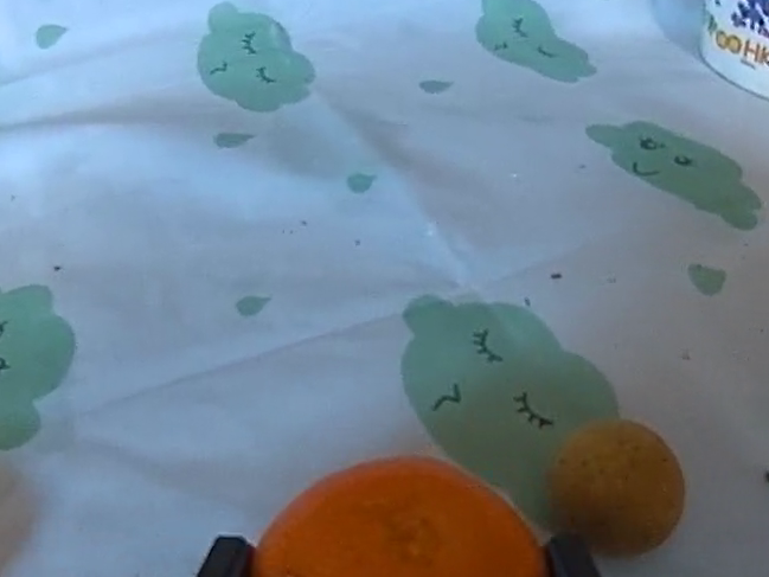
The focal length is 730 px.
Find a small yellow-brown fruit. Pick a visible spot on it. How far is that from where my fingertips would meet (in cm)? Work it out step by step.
Where the fingertips would meet: pixel (395, 560), depth ≈ 13.1 cm
Small yellow-brown fruit: pixel (617, 488), depth ≈ 12.5 cm
Forward = object depth - fingertip depth = 12.5 - 13.1 = -0.6 cm
Right of the fingertips ≈ 4.0 cm
Down from the fingertips ≈ -1.4 cm
Distance = √(forward² + right² + down²) = √((-0.6)² + 4.0² + (-1.4)²) = 4.3 cm
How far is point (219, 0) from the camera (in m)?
0.272
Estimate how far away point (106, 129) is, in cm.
23.4
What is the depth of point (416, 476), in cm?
11.1
